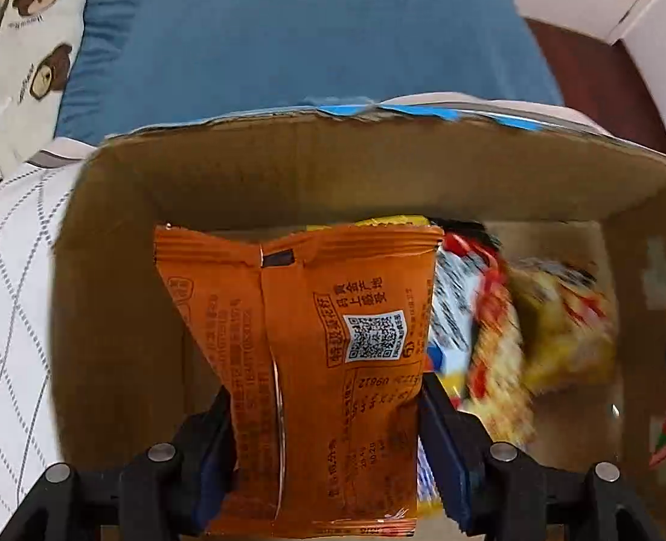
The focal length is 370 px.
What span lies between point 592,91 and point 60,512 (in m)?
1.930

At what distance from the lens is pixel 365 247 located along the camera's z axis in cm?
8.9

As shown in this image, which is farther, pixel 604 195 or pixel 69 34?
pixel 69 34

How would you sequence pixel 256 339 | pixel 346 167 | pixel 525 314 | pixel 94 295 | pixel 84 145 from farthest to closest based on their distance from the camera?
1. pixel 84 145
2. pixel 525 314
3. pixel 346 167
4. pixel 94 295
5. pixel 256 339

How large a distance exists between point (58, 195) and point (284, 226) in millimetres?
174

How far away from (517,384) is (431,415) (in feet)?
0.338

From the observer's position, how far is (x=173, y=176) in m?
0.132

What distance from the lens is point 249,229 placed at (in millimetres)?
193

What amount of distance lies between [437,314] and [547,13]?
1.947 metres

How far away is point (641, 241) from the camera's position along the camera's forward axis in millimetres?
197

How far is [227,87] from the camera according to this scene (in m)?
0.634

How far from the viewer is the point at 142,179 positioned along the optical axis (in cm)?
12.8

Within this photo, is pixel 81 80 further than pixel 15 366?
Yes

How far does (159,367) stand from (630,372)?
0.302 m

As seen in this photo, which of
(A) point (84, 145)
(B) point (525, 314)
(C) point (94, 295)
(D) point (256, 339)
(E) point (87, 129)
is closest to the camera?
(D) point (256, 339)

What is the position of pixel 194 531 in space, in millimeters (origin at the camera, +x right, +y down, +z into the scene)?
(-29, 53, 59)

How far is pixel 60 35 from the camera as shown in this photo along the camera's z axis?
2.030ft

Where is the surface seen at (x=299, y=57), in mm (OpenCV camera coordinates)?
(-65, -421, 646)

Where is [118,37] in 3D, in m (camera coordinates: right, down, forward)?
(-0.532, -0.591, 0.678)

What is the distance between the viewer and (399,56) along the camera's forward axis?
646 millimetres

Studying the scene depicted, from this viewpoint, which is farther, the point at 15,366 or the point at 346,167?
the point at 15,366

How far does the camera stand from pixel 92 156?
10.2 cm

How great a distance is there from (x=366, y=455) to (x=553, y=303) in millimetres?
132
